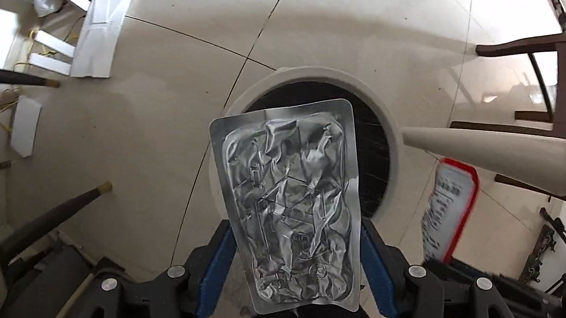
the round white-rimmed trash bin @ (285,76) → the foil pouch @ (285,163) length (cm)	20
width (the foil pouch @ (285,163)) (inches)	2
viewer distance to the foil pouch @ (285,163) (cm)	10
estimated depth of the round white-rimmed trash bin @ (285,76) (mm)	271
